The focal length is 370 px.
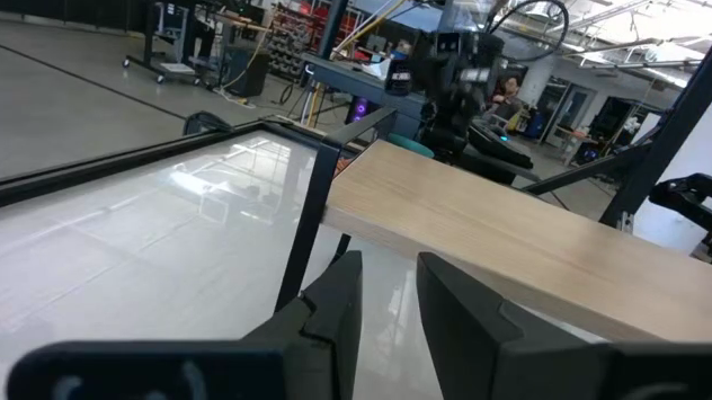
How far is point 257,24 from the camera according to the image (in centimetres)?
354.4

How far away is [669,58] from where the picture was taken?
327.9 cm

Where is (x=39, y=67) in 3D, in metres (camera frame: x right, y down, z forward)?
(-2.289, -0.963, 2.639)

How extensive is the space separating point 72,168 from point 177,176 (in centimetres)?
11.0

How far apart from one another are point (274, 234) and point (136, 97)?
2790 millimetres

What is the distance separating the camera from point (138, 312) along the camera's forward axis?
28.1 cm

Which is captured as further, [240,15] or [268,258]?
[240,15]

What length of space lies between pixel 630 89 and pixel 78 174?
420.1 centimetres

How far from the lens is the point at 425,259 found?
0.099m

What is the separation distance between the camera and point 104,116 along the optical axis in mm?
2223

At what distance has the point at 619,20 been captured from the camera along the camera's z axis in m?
3.314

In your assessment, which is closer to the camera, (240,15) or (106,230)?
(106,230)

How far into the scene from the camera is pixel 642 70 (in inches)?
127.84

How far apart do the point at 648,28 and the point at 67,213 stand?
14.445 feet

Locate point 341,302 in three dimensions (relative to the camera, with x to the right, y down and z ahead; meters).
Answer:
(-0.003, 0.020, 0.072)

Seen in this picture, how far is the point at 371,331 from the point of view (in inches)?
12.69

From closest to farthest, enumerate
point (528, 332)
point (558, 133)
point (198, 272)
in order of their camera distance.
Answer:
point (528, 332) → point (198, 272) → point (558, 133)

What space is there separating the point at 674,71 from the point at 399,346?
423.7cm

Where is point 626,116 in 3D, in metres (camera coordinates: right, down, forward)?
(2.414, -0.742, 3.205)

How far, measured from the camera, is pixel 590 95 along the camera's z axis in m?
3.287

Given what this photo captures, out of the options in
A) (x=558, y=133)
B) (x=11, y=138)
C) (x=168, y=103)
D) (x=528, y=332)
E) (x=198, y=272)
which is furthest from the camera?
(x=558, y=133)

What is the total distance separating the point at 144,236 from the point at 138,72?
3.428m

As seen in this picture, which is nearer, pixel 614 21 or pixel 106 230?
pixel 106 230
